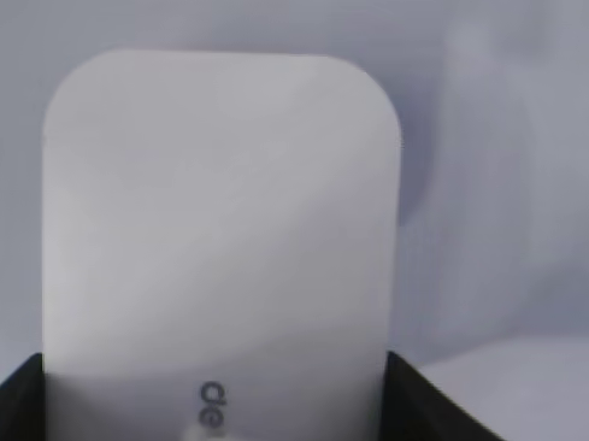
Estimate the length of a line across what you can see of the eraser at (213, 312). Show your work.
Actual size: about 6.0 cm
Edges: (44, 310), (388, 315)
Size in pixels = sqrt((388 - 44)^2 + (315 - 310)^2) = 344 px
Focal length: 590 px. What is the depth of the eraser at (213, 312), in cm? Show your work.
Distance = focal length * actual size / size in pixels = 590 * 6.0 / 344 = 10.3 cm
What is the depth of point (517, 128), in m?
0.119
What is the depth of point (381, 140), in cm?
9.7
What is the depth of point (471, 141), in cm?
12.0
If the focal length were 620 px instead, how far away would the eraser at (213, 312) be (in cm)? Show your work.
Distance = focal length * actual size / size in pixels = 620 * 6.0 / 344 = 10.8 cm
